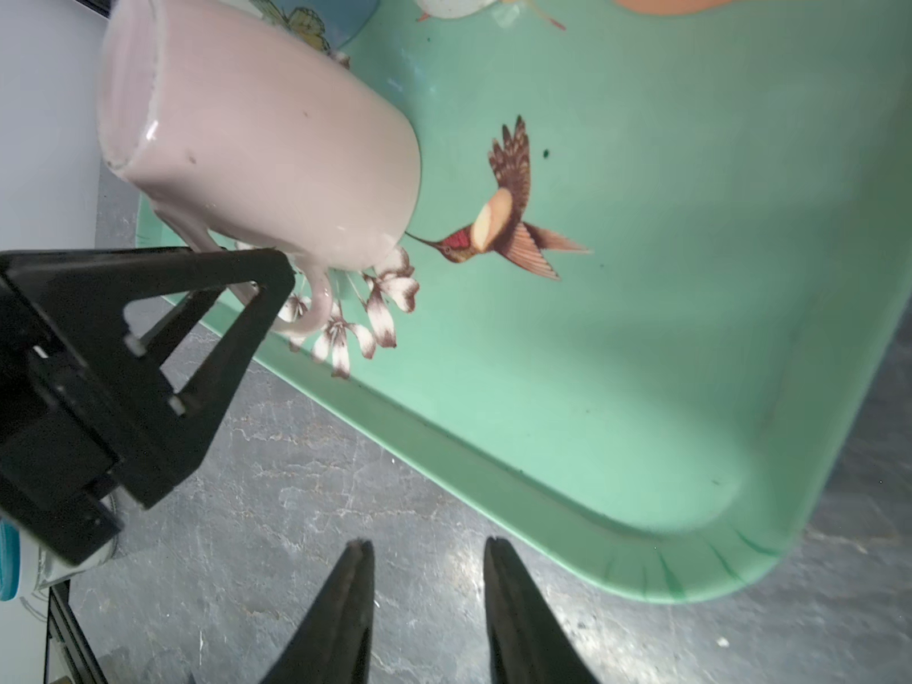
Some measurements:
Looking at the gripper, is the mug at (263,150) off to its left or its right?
left

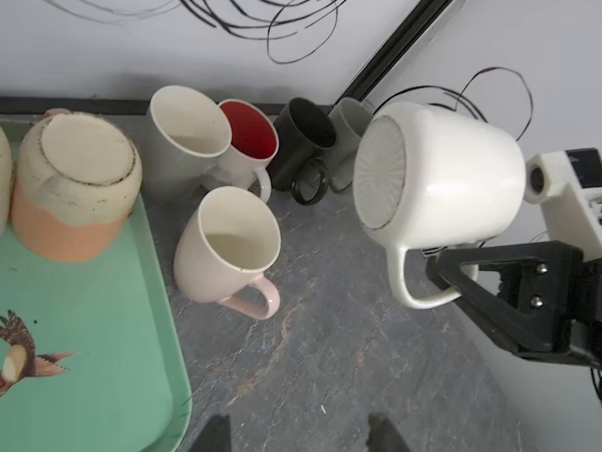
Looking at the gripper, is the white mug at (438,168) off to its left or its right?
right

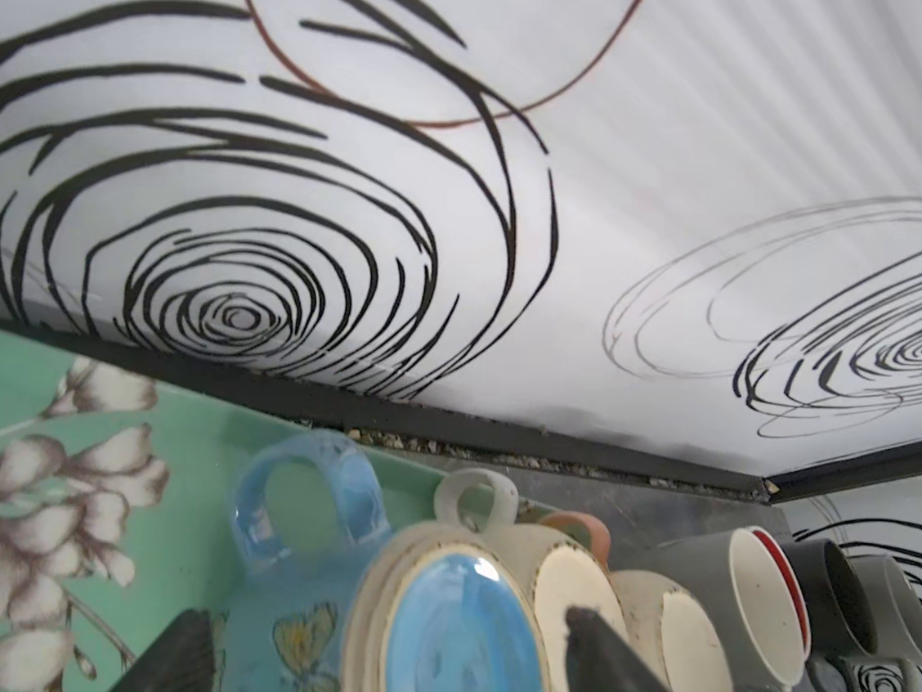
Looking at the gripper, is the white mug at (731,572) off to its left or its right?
right

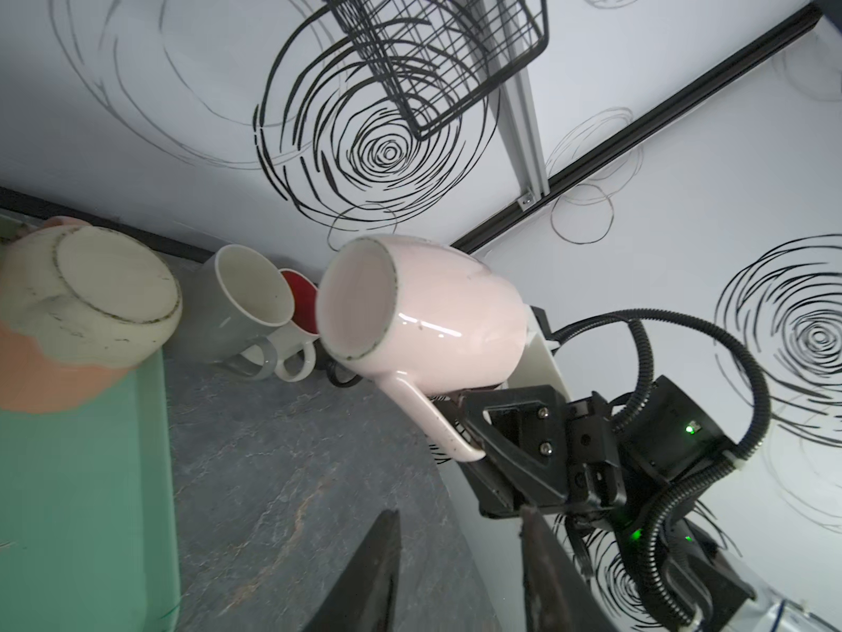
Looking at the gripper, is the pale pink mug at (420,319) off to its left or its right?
left

